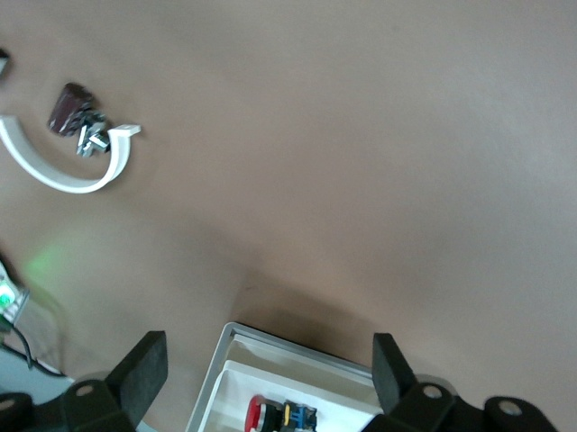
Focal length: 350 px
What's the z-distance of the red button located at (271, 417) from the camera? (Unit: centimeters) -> 51
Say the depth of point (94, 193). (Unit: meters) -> 0.49
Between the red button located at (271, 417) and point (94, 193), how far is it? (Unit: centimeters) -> 41
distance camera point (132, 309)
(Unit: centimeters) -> 60
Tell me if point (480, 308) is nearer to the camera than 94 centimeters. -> yes
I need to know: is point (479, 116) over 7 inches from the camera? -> yes
